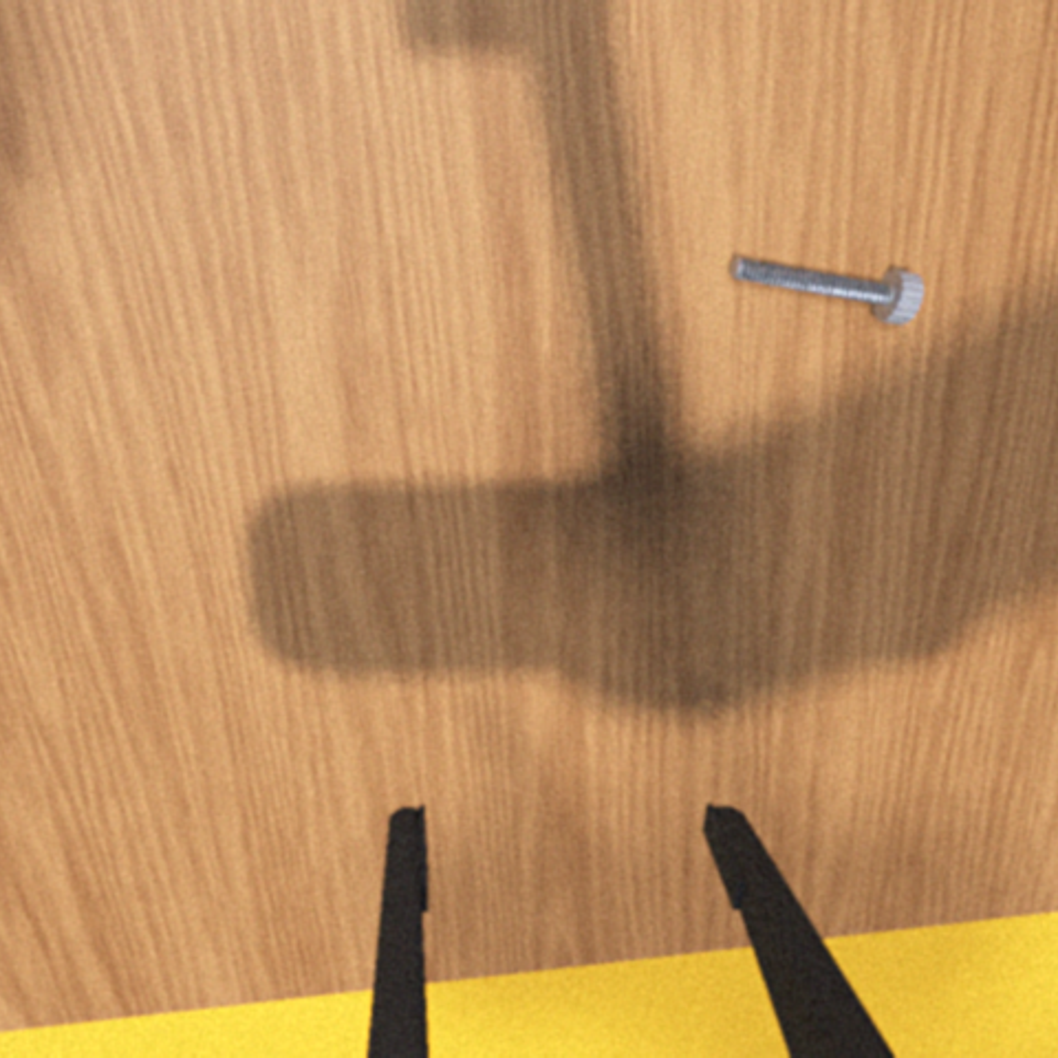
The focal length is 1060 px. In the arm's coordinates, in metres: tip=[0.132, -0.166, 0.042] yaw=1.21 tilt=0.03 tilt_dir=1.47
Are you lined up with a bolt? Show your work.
Bolt: pixel (882, 296)
Spot straight below the gripper: (494, 556)
Offset right in the picture ≈ 0.069 m
Offset up in the picture ≈ 0.056 m
Picture right, in the arm's axes = (cos(yaw), sin(yaw)) = (cos(1.21), sin(1.21)) = (0.353, 0.936)
Picture up, in the arm's axes = (-sin(yaw), cos(yaw)) = (-0.936, 0.353)
Move = offset right × picture right + offset up × picture up = 0.069 × (0.353, 0.936) + 0.056 × (-0.936, 0.353) = (-0.028, 0.084) m
Target = tip + move = (0.132, -0.166) + (-0.028, 0.084) = (0.104, -0.082) m
Length of the move = √((-0.028)² + 0.084²) = 0.089 m
Lined up (within 0.02 m)? 0.089 ≥ 0.02, so no
